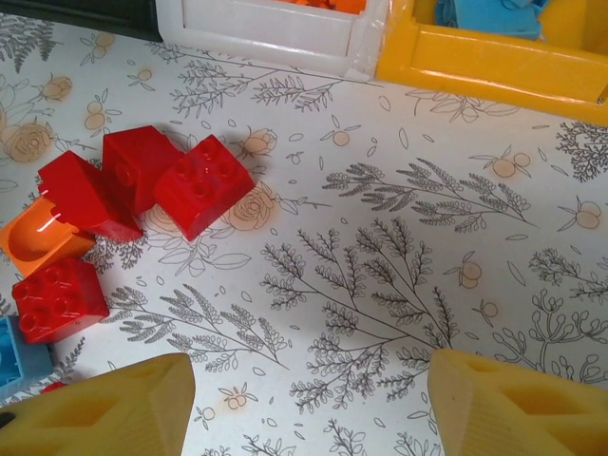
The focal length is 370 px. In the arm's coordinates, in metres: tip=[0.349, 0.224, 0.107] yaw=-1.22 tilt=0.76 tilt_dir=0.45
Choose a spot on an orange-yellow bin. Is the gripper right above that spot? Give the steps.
Orange-yellow bin: at (494, 66)
Where the gripper would land: (326, 359)
Gap right in the image ≈ 0.084 m
Gap up in the image ≈ 0.129 m
Image right, in the arm's axes = (cos(yaw), sin(yaw)) = (cos(-1.22), sin(-1.22)) = (0.344, -0.939)
Image up, in the arm's axes = (-sin(yaw), cos(yaw)) = (0.939, 0.344)
Move = gap right × image right + gap up × image up = 0.084 × (0.344, -0.939) + 0.129 × (0.939, 0.344) = (0.150, -0.035) m
Goal = tip + move = (0.349, 0.224) + (0.150, -0.035) = (0.499, 0.189) m
Distance to move = √(0.150² + (-0.035)²) = 0.154 m
Lined up (within 0.02 m)? 0.154 ≥ 0.02, so no
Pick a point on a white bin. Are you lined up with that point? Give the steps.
White bin: at (276, 32)
Where the gripper would land: (326, 359)
Gap right in the image ≈ -0.019 m
Gap up in the image ≈ 0.158 m
Image right, in the arm's axes = (cos(yaw), sin(yaw)) = (cos(-1.22), sin(-1.22)) = (0.344, -0.939)
Image up, in the arm's axes = (-sin(yaw), cos(yaw)) = (0.939, 0.344)
Move = gap right × image right + gap up × image up = -0.019 × (0.344, -0.939) + 0.158 × (0.939, 0.344) = (0.142, 0.072) m
Goal = tip + move = (0.349, 0.224) + (0.142, 0.072) = (0.491, 0.296) m
Distance to move = √(0.142² + 0.072²) = 0.159 m
Lined up (within 0.02 m)? 0.159 ≥ 0.02, so no
